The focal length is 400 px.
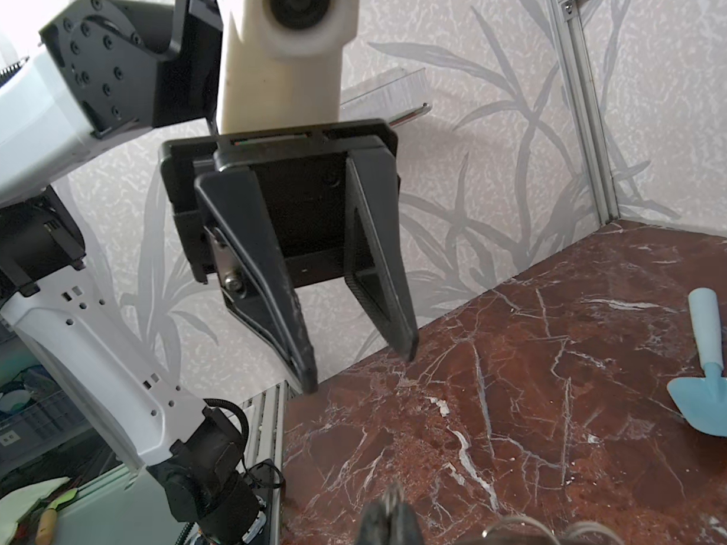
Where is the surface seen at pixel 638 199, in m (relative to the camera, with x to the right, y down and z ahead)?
(0.517, -0.127, 0.730)

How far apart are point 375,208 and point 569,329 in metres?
0.479

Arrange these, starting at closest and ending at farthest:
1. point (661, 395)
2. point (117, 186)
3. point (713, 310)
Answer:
point (661, 395)
point (713, 310)
point (117, 186)

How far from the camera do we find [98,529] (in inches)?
24.77

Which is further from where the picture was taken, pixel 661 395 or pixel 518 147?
pixel 518 147

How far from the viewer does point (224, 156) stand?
161 mm

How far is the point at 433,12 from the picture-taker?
2.255ft

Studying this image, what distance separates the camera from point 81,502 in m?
0.731

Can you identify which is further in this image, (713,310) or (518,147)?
(518,147)

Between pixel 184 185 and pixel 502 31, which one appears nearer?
pixel 184 185

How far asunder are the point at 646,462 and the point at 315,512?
13.74 inches

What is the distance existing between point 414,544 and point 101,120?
10.71 inches

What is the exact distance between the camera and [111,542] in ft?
1.924

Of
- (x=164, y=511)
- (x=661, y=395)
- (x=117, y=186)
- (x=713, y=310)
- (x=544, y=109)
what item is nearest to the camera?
(x=661, y=395)

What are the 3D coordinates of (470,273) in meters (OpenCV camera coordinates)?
(0.220, 0.003, 0.808)

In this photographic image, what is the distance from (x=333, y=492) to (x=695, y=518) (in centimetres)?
35.5

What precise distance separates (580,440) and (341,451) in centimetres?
29.7

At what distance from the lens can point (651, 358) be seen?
426 millimetres

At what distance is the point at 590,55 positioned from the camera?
27.67 inches

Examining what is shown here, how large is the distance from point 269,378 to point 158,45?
2.144 ft

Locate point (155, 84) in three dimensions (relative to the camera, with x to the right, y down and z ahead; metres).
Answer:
(-0.110, -0.093, 0.223)

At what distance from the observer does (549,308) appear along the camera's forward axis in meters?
0.600

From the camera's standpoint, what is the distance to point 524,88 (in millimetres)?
740
